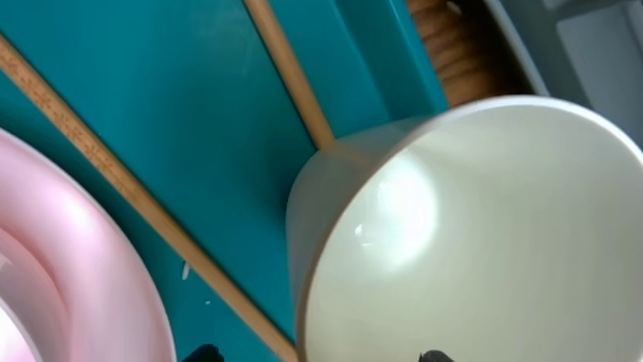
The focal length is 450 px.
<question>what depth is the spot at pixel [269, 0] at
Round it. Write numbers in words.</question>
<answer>fifteen centimetres</answer>
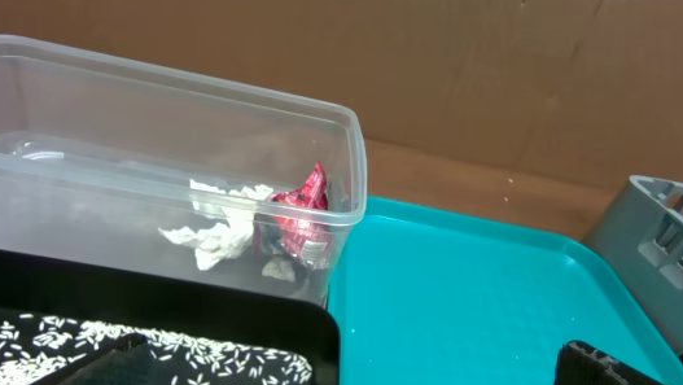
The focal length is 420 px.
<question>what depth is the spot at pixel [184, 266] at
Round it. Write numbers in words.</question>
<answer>twenty-nine centimetres</answer>
